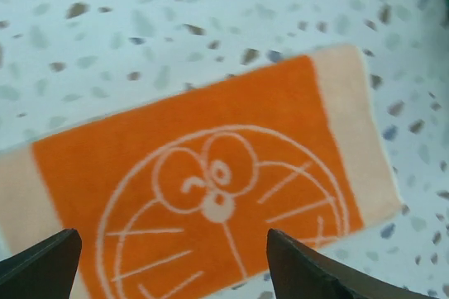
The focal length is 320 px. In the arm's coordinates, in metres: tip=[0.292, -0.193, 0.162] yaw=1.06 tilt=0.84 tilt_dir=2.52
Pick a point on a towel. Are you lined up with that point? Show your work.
Towel: pixel (172, 187)
Where the gripper would land if lowered straight down: (160, 209)
Offset right in the picture: about 0.010 m
Offset up in the picture: about 0.018 m
Picture right, in the arm's axes = (cos(yaw), sin(yaw)) = (cos(1.06), sin(1.06)) = (0.489, 0.872)
Picture up, in the arm's axes = (-sin(yaw), cos(yaw)) = (-0.872, 0.489)
Move = offset right * picture right + offset up * picture up = 0.010 * (0.489, 0.872) + 0.018 * (-0.872, 0.489) = (-0.011, 0.018) m
Goal = tip + move = (0.292, -0.193) + (-0.011, 0.018) = (0.281, -0.175) m
Distance to move = sqrt((-0.011)^2 + 0.018^2) = 0.021 m
Lined up (within 0.02 m)? 0.021 >= 0.02, so no
